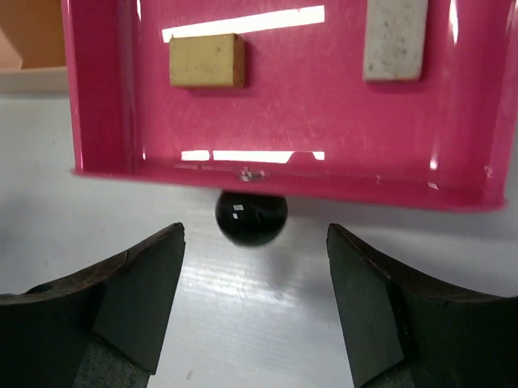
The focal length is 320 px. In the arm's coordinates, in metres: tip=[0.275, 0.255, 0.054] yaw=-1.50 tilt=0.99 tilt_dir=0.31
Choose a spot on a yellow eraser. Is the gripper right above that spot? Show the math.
Yellow eraser: at (202, 61)
Spot straight below the gripper: (253, 231)
Gap right in the image ≈ -0.012 m
Gap up in the image ≈ 0.073 m
Image right, in the arm's axes = (cos(yaw), sin(yaw)) = (cos(-1.50), sin(-1.50)) = (0.071, -0.997)
Image up, in the arm's axes = (-sin(yaw), cos(yaw)) = (0.997, 0.071)
Move = gap right * image right + gap up * image up = -0.012 * (0.071, -0.997) + 0.073 * (0.997, 0.071) = (0.072, 0.017) m
Goal = tip + move = (0.275, 0.255) + (0.072, 0.017) = (0.347, 0.272) m
Length of the move = sqrt(0.072^2 + 0.017^2) = 0.074 m
Lined up (within 0.02 m)? 0.074 >= 0.02, so no
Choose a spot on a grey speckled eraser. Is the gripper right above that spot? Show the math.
Grey speckled eraser: at (396, 22)
Spot straight below the gripper: (253, 231)
Gap right in the image ≈ 0.064 m
Gap up in the image ≈ 0.078 m
Image right, in the arm's axes = (cos(yaw), sin(yaw)) = (cos(-1.50), sin(-1.50)) = (0.071, -0.997)
Image up, in the arm's axes = (-sin(yaw), cos(yaw)) = (0.997, 0.071)
Move = gap right * image right + gap up * image up = 0.064 * (0.071, -0.997) + 0.078 * (0.997, 0.071) = (0.082, -0.058) m
Goal = tip + move = (0.275, 0.255) + (0.082, -0.058) = (0.357, 0.197) m
Length of the move = sqrt(0.082^2 + (-0.058)^2) = 0.100 m
Lined up (within 0.02 m)? 0.100 >= 0.02, so no
